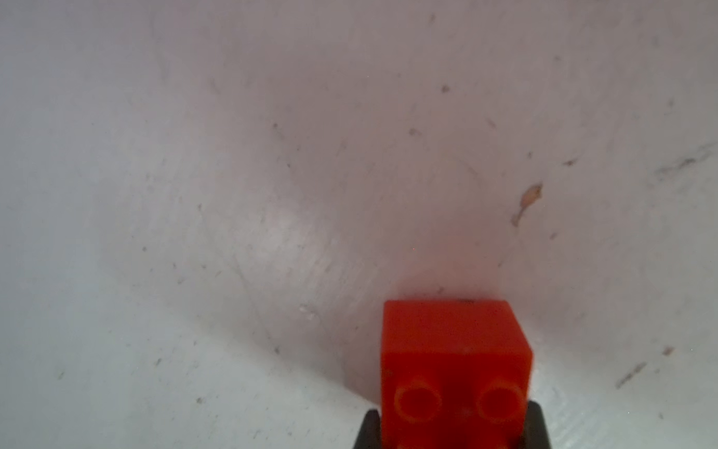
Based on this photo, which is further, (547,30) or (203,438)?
(203,438)

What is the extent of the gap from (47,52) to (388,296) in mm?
96

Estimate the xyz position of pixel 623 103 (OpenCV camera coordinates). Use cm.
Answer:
(5.8, -2.5, 7.0)

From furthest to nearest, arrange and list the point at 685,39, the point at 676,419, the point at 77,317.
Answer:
the point at 77,317, the point at 676,419, the point at 685,39

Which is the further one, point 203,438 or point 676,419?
point 203,438

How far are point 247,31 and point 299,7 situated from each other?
0.041 feet

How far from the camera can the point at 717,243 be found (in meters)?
0.073

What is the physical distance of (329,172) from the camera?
0.283 ft

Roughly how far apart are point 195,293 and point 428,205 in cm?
6.8

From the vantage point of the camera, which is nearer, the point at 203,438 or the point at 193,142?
the point at 193,142

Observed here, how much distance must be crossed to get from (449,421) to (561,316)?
0.040m

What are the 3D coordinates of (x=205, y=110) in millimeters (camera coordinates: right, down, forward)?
(-35, -25, 87)

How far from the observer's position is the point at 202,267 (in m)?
0.099

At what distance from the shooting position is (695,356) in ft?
0.268

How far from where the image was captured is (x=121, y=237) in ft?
0.327

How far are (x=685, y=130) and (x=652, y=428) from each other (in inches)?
3.08

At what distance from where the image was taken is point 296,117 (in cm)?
8.4

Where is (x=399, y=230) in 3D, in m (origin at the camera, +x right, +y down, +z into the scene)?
(0.011, 0.002, 0.087)

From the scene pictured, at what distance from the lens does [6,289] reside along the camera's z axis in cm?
11.0

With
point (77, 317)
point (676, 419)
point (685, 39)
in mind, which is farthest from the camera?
point (77, 317)

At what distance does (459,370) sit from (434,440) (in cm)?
1.7

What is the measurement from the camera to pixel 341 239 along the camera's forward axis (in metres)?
0.091

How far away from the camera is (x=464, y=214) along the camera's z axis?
0.083 m
